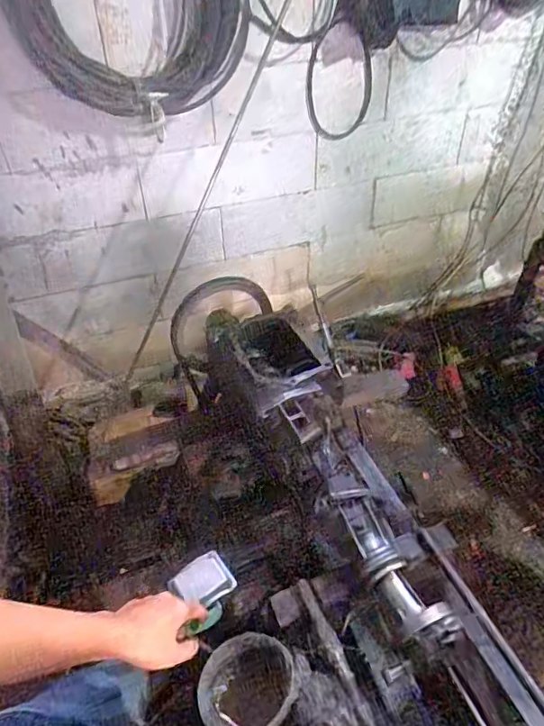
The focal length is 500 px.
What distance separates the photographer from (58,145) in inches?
52.12

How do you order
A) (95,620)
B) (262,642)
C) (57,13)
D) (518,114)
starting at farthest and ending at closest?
(518,114) → (57,13) → (262,642) → (95,620)

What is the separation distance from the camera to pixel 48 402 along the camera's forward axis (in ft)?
5.929

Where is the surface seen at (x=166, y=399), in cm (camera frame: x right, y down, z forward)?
(-40.0, 13.8, 189.4)

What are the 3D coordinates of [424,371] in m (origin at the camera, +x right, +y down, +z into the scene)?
(0.601, 0.034, 1.976)

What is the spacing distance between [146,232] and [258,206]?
0.378 m

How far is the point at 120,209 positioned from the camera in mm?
1521

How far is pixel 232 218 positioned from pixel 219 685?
1.335 m

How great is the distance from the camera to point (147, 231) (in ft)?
5.212

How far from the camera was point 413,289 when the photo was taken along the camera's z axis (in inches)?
84.93

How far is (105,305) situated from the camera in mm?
1706

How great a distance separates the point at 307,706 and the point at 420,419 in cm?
132.2

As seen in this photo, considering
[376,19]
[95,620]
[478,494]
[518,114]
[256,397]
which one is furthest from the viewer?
[518,114]

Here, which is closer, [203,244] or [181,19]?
[181,19]

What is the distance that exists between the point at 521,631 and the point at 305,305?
1.282 metres

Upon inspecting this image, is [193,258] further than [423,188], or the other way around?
[423,188]

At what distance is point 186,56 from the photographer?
3.876 feet

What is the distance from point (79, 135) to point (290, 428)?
3.331 ft

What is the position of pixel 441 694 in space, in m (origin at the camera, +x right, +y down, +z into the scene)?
(0.193, 0.378, 0.571)

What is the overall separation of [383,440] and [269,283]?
0.719 m

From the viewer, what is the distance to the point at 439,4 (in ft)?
4.803

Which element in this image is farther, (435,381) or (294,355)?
(435,381)

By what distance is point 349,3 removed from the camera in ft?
4.428
